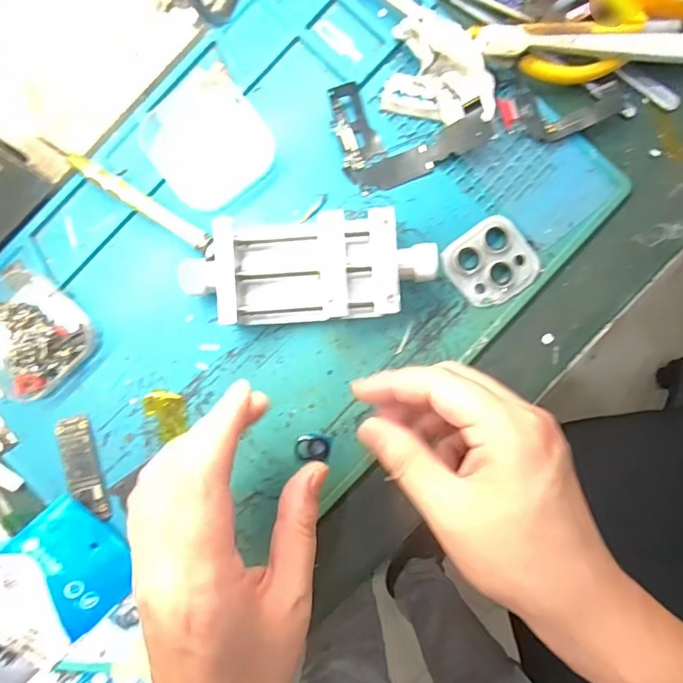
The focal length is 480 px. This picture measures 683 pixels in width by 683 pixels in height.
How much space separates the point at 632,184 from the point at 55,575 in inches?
15.87

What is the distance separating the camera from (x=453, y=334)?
0.285 m

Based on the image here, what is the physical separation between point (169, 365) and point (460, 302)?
179 mm

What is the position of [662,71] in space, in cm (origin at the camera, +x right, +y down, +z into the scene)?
(18.9, -15.9, 28.3)

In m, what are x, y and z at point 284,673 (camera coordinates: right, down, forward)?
(-0.024, 0.140, 0.203)

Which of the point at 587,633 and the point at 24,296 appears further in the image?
the point at 24,296

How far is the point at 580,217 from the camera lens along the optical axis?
0.283 m

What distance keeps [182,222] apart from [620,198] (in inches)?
10.09

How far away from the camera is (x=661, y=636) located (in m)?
0.193

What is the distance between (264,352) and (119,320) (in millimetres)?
90

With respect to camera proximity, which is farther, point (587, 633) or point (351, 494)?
point (351, 494)

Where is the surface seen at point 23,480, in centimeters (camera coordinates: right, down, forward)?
(-19.4, 8.5, 29.3)

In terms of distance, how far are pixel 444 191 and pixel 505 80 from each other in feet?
0.240

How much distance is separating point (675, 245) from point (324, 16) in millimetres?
247

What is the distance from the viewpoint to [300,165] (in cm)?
28.6

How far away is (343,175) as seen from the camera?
0.940ft

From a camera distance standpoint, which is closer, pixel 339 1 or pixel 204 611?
pixel 204 611

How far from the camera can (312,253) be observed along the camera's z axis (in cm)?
26.2

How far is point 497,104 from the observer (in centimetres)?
28.1

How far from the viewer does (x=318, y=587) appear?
28.7cm

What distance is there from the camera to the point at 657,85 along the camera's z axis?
0.282m
